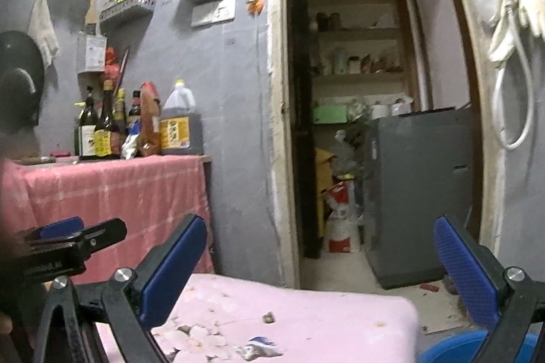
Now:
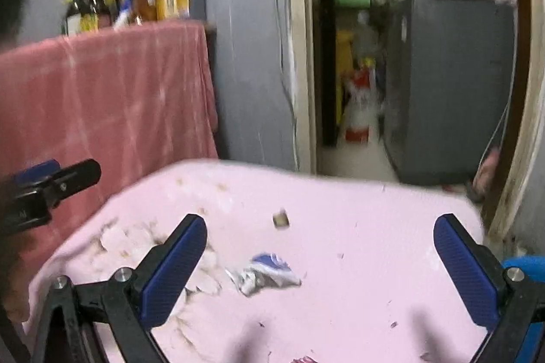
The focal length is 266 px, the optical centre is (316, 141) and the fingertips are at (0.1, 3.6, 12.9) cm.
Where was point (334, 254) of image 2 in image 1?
[305, 337]
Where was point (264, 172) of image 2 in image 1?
[255, 285]
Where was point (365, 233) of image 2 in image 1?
[325, 325]
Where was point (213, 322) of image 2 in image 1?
out of view
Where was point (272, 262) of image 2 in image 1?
[264, 341]
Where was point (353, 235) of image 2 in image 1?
[319, 326]
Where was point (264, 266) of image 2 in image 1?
[258, 342]
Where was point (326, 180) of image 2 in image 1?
[301, 291]
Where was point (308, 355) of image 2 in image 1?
out of view
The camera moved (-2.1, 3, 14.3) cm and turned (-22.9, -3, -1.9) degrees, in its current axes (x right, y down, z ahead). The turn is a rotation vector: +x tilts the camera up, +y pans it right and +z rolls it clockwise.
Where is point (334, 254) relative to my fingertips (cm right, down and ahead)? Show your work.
In image 1: (305, 337)
Lens distortion: too large to triangulate
Estimated depth ~ 22.0 cm
Right of the camera ~ 1.6 cm
Down from the camera ~ 9.9 cm
From the fingertips = (right, down, depth) - fingertips = (1.6, 9.9, 22.0) - (0.1, 3.6, 12.9) = (1.5, 6.3, 9.1) cm
If I closed now, would that point be between the fingertips? no
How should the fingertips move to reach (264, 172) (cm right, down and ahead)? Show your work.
In image 1: (255, 285)
Lens distortion: too large to triangulate
Estimated depth ~ 36.6 cm
Right of the camera ~ -7.4 cm
Down from the camera ~ 4.4 cm
From the fingertips = (right, down, depth) - fingertips = (-7.4, 4.4, 36.6) - (0.1, 3.6, 12.9) = (-7.5, 0.8, 23.7) cm
If I closed now, would that point be between the fingertips? no
